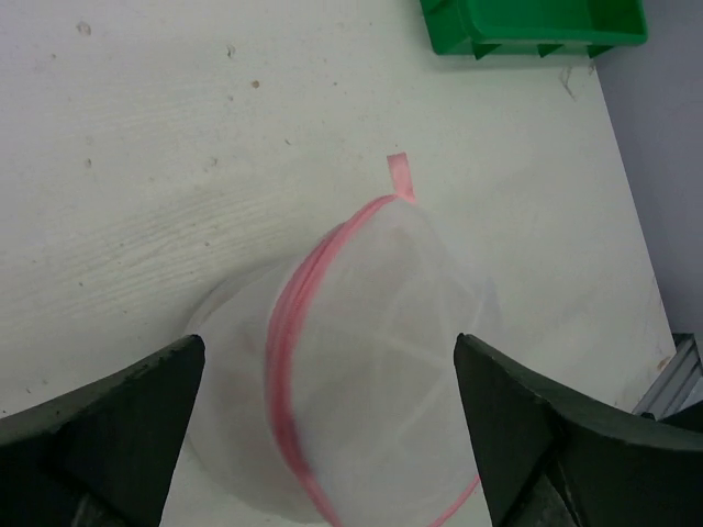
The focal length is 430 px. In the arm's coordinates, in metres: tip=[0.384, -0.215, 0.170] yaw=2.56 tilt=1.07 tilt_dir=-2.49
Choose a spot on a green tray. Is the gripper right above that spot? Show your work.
Green tray: pixel (477, 27)
Spot straight below the gripper: (224, 331)
Gap right in the image ~ 0.192 m
Gap up in the image ~ 0.261 m
Image right, in the arm's axes = (cos(yaw), sin(yaw)) = (cos(2.56), sin(2.56)) = (-0.836, 0.549)
Image up, in the arm's axes = (-sin(yaw), cos(yaw)) = (-0.549, -0.836)
Move = gap right * image right + gap up * image up = 0.192 * (-0.836, 0.549) + 0.261 * (-0.549, -0.836) = (-0.304, -0.113) m
Target = tip + move = (0.384, -0.215) + (-0.304, -0.113) = (0.080, -0.328) m
Distance to move = sqrt((-0.304)**2 + (-0.113)**2) = 0.324 m
Lined up (within 0.02 m)? 0.324 >= 0.02, so no
